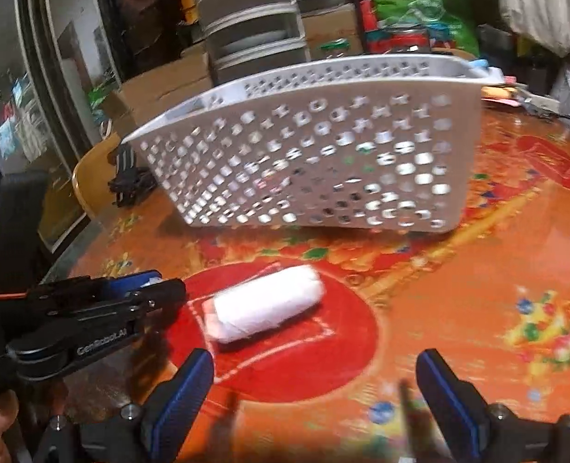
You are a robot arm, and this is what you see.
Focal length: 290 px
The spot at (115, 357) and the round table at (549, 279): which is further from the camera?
the spot at (115, 357)
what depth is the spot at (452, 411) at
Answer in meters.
around 0.06 meters
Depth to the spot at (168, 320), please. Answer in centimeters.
around 21 centimeters
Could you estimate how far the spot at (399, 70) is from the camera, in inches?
around 11 inches
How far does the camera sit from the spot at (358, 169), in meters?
around 0.18 meters
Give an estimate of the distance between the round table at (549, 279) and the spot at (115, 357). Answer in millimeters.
around 352 millimeters
